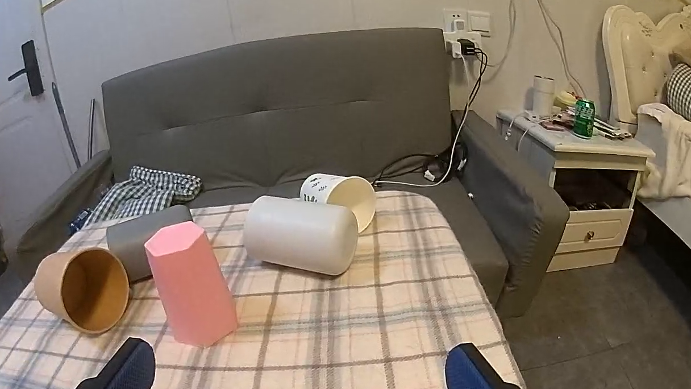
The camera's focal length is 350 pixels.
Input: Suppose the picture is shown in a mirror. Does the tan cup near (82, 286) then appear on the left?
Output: no
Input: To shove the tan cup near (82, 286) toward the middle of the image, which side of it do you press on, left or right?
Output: left
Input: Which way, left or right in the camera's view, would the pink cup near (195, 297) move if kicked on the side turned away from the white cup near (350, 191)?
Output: right
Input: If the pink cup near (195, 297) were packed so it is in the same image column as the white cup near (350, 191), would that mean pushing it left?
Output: no
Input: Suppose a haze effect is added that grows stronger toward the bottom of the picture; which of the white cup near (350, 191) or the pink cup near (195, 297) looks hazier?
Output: the pink cup
